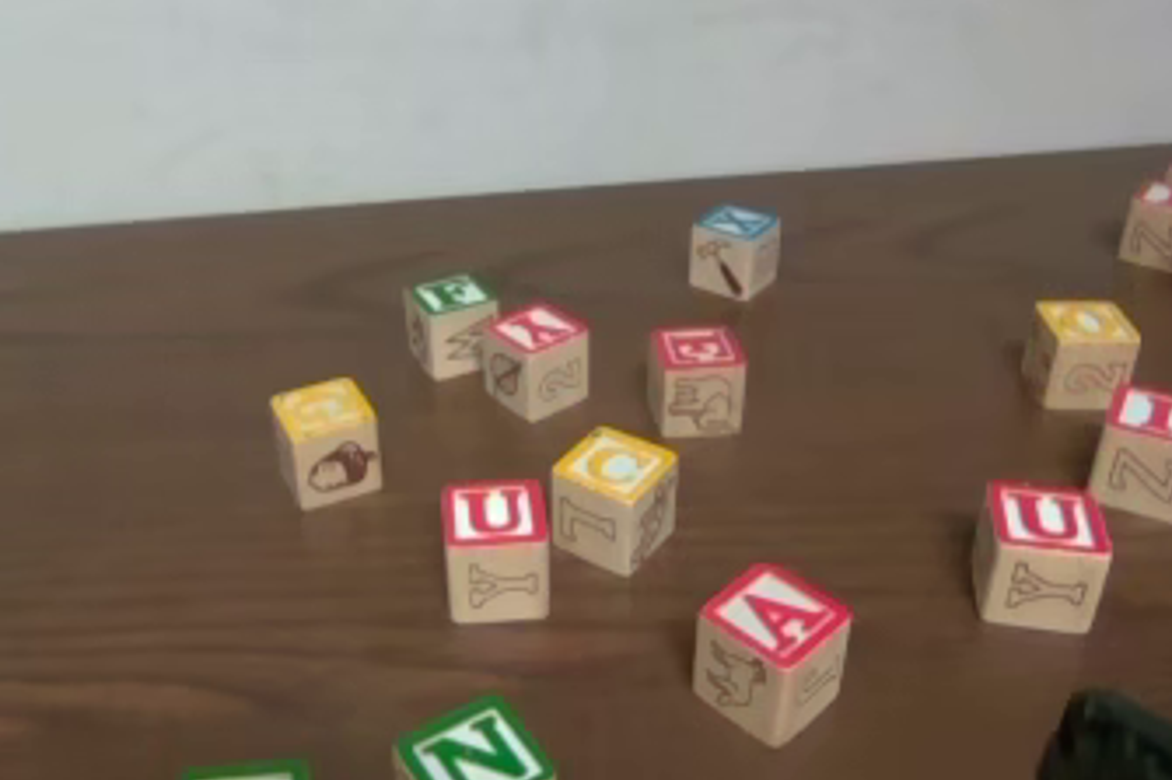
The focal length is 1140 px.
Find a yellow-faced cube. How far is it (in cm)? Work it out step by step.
Position in the image: (1079, 358)
Opposite edges: (1081, 302), (1081, 407)
Apparent span = 407 - 302 = 105 px
True span ≈ 3.9 cm
Distance = focal length · true span / apparent span = 1140 · 3.9 / 105 = 42.3 cm
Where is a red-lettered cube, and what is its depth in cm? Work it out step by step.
Position in the image: (1040, 543)
Opposite edges: (1033, 628), (1052, 486)
Apparent span = √((1052 - 1033)² + (628 - 486)²) = 143 px
True span ≈ 4.2 cm
Distance = focal length · true span / apparent span = 1140 · 4.2 / 143 = 33.5 cm
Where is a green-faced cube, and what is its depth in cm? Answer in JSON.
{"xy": [474, 771], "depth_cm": 26.1}
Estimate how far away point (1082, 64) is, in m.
0.619
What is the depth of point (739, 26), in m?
0.591
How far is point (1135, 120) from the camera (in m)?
0.638
